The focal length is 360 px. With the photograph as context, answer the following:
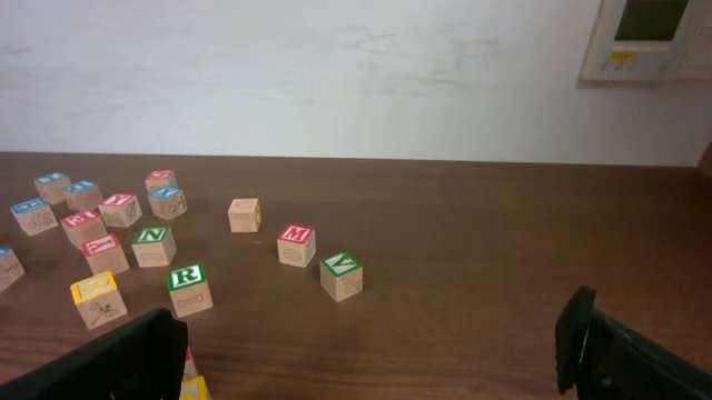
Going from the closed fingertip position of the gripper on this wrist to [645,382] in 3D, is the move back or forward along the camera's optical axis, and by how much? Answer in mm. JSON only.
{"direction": "back", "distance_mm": 29}

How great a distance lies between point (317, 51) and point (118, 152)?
40.2 centimetres

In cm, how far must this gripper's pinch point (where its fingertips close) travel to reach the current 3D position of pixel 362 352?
21.1

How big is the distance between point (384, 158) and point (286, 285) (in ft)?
1.105

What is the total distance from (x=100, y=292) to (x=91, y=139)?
0.449m

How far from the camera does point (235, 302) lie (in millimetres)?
333

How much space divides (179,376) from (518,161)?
2.087 ft

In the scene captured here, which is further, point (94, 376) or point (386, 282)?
point (386, 282)

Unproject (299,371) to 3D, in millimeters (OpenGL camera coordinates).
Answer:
(-40, -131, -272)

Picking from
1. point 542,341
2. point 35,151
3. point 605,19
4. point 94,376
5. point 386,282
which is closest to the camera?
point 94,376

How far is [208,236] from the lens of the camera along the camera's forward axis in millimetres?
425

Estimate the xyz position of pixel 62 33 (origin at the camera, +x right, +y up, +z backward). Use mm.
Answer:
(-442, 252, -545)

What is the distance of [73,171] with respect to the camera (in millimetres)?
575

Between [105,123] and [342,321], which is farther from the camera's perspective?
[105,123]

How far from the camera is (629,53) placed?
52.7cm

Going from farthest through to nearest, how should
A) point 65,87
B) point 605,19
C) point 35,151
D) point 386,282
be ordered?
1. point 35,151
2. point 65,87
3. point 605,19
4. point 386,282

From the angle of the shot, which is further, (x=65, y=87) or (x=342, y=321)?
(x=65, y=87)

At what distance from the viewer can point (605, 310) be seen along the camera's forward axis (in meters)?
0.329

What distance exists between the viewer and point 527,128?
1.948ft

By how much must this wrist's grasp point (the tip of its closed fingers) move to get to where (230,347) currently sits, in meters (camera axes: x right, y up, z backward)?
(-0.099, -0.085, -0.196)

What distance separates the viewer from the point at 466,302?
33.5cm

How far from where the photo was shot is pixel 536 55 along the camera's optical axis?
53.9 cm

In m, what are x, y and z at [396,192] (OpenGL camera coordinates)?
(0.062, 0.009, -0.520)

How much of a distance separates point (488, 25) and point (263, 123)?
380mm

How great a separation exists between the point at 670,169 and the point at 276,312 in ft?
2.245

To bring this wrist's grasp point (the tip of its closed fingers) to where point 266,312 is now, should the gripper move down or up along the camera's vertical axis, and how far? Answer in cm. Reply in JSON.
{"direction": "down", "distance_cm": 6.7}

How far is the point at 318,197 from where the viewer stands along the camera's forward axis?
0.508 metres
